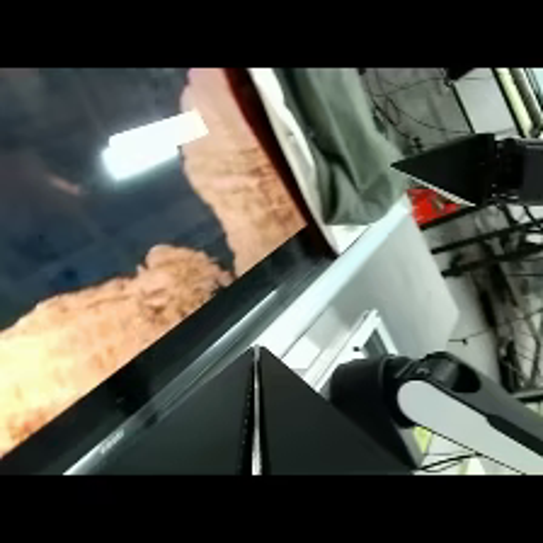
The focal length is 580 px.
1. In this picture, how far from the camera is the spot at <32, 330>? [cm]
45.5 cm
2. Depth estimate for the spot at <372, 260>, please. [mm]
941 mm
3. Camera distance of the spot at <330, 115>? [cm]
90.2 cm
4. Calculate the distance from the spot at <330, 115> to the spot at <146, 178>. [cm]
41.1 cm
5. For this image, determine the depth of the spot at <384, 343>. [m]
0.885 m
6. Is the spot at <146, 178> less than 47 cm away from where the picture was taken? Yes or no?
no
